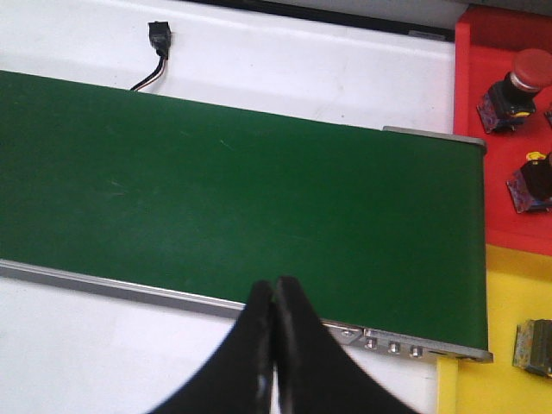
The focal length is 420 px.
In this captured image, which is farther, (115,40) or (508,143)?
(115,40)

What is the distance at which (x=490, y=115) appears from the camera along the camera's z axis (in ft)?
1.285

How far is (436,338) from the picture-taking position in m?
0.263

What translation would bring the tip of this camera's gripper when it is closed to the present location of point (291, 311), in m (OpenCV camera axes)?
(0.001, -0.007, -0.024)

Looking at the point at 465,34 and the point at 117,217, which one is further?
the point at 465,34

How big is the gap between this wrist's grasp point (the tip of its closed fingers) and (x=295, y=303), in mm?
22

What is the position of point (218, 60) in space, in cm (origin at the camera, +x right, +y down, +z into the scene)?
(-5.7, -14.2, 44.3)

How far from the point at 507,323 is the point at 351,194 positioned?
0.534ft

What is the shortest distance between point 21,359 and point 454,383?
0.313 metres

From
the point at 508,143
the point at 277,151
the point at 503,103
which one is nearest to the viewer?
the point at 277,151

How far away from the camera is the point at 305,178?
1.012 feet

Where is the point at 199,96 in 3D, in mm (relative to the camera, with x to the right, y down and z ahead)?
(-73, -101, 424)

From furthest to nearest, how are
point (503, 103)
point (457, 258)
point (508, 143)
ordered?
point (508, 143), point (503, 103), point (457, 258)

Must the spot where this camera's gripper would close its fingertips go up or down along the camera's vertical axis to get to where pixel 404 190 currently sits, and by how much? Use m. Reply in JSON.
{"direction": "up", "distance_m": 0.037}

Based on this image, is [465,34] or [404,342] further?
[465,34]

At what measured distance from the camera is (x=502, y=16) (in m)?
0.413

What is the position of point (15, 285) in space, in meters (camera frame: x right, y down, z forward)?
(-0.206, 0.071, 0.344)

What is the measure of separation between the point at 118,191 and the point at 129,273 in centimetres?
6.2

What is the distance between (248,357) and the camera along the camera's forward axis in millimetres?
76

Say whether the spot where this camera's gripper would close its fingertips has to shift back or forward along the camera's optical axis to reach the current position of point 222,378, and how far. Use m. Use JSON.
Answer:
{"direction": "back", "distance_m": 0.047}

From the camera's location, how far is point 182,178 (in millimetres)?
307

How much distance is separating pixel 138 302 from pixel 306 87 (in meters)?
0.256

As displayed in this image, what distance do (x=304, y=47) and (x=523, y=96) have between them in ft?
0.693

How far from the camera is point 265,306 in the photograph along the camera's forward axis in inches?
3.76

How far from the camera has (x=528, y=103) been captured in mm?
367

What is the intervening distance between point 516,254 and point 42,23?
1.678ft

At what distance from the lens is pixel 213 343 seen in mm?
328
